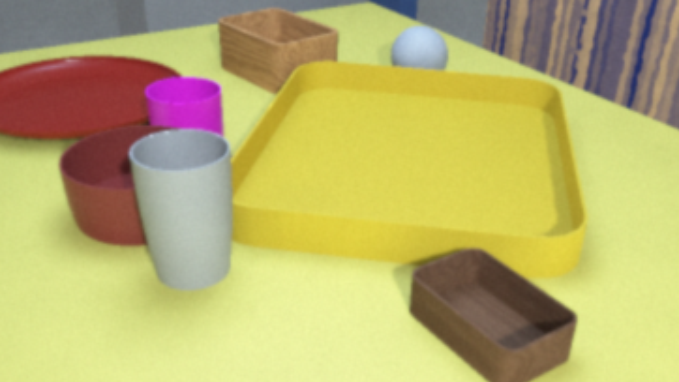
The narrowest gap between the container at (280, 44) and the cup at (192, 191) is 11.1 inches.
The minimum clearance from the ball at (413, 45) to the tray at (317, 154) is 0.4 inches.
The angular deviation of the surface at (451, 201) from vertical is 90°.
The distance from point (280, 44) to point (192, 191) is 13.3 inches.
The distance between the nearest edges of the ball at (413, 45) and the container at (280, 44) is 2.2 inches.
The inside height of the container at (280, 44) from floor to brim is 1.8 inches.
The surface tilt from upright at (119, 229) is 7°.
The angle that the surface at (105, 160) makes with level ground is 87°.
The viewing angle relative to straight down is 61°.
